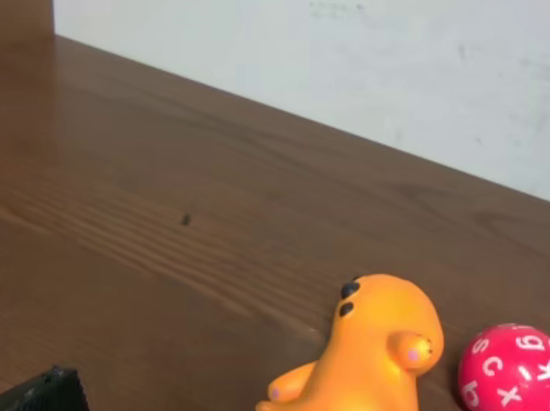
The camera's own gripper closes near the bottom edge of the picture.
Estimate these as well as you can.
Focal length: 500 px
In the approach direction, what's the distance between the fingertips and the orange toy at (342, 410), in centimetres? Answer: I'd say 9.1 centimetres.
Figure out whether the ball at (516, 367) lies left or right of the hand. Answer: Right, judging by the image.
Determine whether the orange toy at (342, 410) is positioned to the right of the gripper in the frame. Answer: Yes
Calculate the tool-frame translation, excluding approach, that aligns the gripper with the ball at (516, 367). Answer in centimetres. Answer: The sideways and vertical offset from the gripper's axis to the ball at (516, 367) is 11.5 centimetres to the right and 12.7 centimetres down.
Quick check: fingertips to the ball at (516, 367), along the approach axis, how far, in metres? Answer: 0.146 metres ahead.
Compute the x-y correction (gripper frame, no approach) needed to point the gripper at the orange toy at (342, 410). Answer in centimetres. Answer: You'd move 1.3 centimetres to the right and 10.1 centimetres down.
